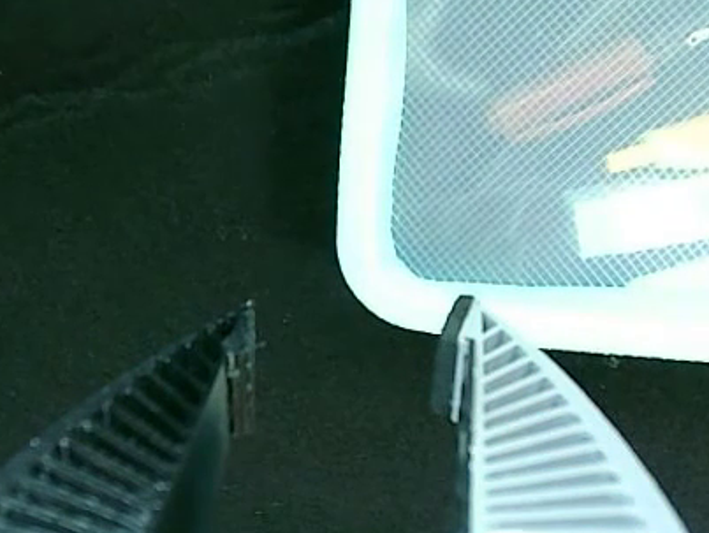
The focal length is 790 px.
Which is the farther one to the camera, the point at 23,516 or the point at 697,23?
the point at 697,23

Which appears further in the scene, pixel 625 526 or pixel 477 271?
pixel 477 271

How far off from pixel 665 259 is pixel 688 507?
0.08 metres

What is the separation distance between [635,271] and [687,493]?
72 millimetres

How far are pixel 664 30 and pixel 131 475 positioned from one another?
7.03 inches

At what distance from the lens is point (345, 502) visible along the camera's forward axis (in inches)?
10.14

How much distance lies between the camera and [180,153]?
9.10 inches

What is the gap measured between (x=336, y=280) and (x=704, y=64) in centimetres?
11.6

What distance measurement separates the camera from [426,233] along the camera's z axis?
229mm

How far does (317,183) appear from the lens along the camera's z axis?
0.23 metres

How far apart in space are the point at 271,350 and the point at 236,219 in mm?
43

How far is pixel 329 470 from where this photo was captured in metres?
0.26

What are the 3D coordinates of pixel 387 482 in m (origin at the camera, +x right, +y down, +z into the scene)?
(0.010, 0.067, 0.254)

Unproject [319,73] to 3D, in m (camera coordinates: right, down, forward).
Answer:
(-0.010, -0.054, 0.220)

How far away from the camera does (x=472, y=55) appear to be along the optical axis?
8.44 inches

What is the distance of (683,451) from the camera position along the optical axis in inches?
9.57

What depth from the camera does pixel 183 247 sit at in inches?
9.41

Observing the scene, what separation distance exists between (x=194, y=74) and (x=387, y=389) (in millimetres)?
110

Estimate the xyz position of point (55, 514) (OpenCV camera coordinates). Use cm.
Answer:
(-3.3, 2.7, 8.8)

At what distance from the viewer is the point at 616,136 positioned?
0.714 ft

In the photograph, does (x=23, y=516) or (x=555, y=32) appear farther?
(x=555, y=32)
